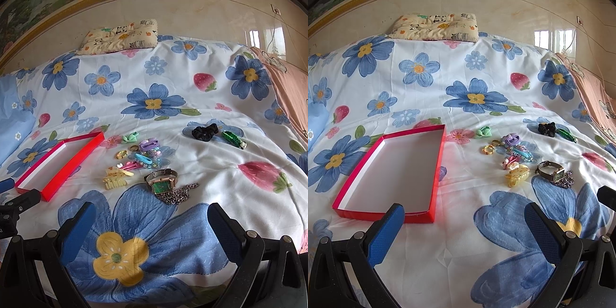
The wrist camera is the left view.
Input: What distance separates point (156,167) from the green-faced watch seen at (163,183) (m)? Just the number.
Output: 0.076
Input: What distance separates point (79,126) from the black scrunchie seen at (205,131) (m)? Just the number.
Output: 0.527
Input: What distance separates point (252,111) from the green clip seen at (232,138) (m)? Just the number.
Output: 0.348
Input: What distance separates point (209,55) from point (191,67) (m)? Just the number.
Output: 0.124
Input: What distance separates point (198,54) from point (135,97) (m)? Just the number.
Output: 0.394
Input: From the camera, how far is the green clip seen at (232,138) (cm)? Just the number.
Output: 33.2
